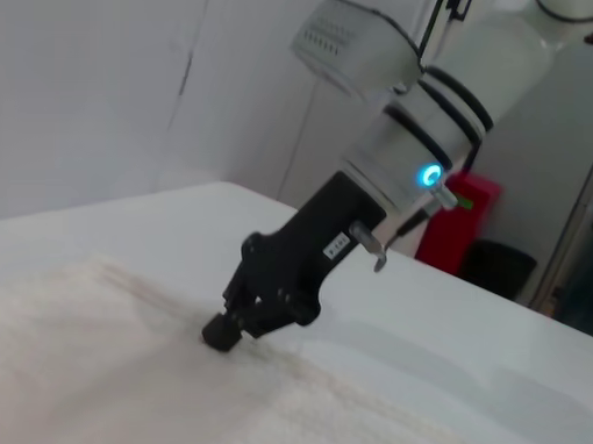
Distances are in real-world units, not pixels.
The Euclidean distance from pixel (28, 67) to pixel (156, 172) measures 24.8 cm.
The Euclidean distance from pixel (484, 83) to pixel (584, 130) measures 257.6 cm.
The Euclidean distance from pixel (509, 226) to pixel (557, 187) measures 25.4 cm.
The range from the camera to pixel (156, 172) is 76.8 cm.
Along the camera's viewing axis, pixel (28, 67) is 53.3 cm out.
